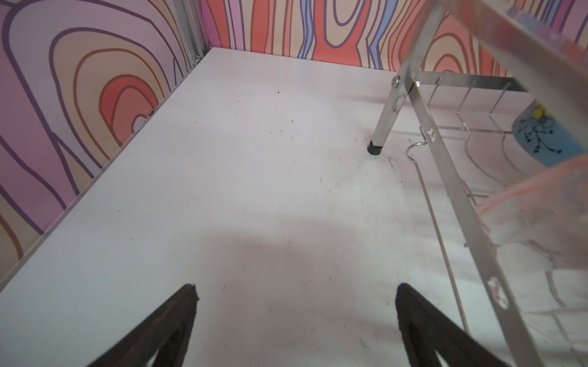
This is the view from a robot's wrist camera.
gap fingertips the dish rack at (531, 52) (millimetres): 140
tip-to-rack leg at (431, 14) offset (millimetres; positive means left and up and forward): -99, +121, +118
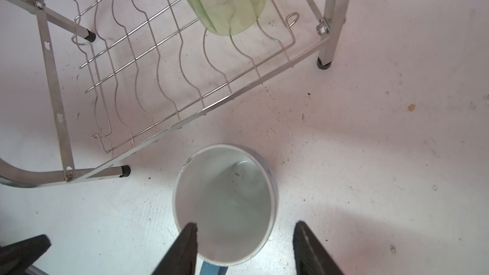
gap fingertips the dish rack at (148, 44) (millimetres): 307
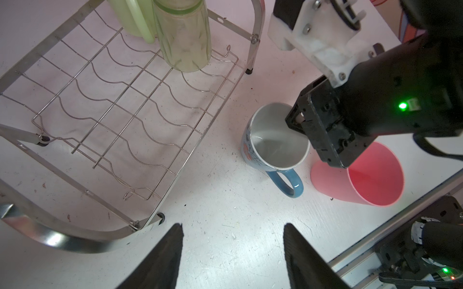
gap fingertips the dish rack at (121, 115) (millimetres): 294
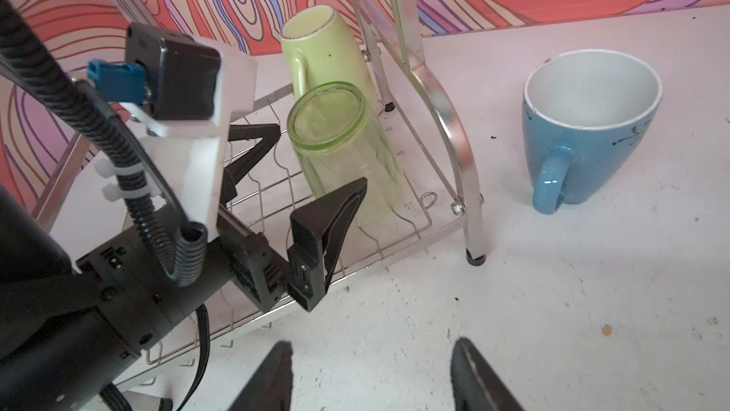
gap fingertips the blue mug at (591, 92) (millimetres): 277
